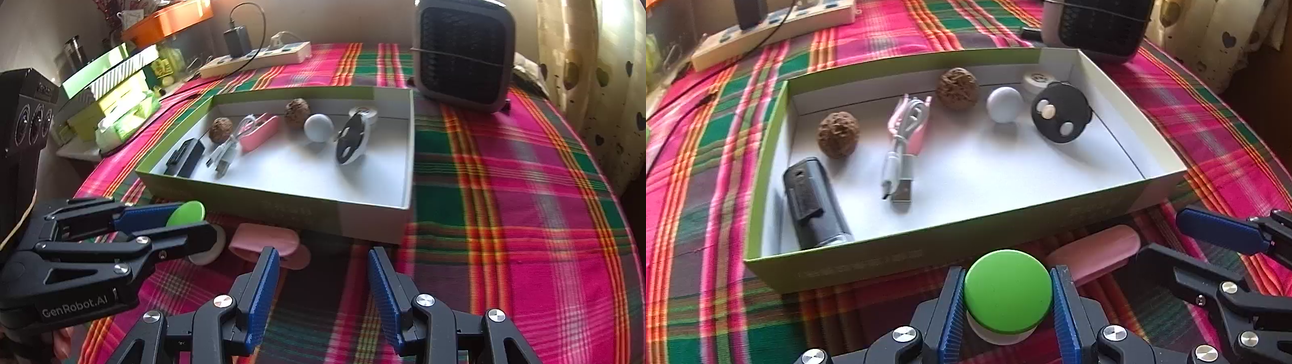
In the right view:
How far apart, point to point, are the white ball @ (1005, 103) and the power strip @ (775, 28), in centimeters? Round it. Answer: 33cm
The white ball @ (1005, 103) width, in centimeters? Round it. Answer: 3cm
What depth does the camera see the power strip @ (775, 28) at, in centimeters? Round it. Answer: 26cm
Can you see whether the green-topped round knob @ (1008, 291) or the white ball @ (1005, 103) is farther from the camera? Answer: The white ball
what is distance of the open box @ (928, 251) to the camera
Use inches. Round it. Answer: 5in
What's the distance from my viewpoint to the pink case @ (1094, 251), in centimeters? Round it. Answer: 14cm
